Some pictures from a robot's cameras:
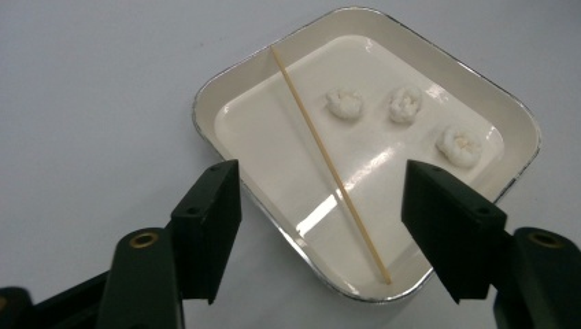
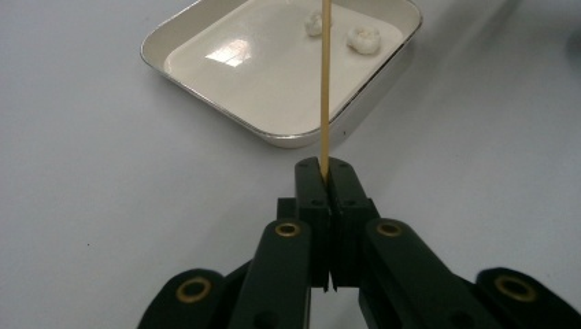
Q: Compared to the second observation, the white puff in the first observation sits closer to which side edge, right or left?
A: right
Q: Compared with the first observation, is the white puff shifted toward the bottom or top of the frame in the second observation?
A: top
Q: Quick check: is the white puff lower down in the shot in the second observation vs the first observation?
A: no
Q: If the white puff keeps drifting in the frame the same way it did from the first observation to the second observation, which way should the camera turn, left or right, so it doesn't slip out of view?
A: left
